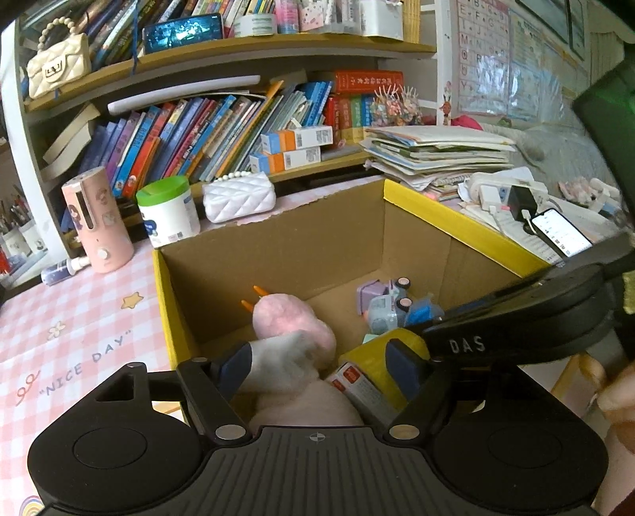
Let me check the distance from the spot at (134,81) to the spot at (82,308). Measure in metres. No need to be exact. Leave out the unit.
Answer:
0.43
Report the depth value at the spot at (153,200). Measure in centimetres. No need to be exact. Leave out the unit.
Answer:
38
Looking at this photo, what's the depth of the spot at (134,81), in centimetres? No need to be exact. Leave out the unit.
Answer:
41
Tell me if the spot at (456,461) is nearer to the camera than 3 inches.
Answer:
Yes
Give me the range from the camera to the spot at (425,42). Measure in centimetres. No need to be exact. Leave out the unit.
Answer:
57
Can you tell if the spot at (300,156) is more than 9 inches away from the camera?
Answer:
Yes
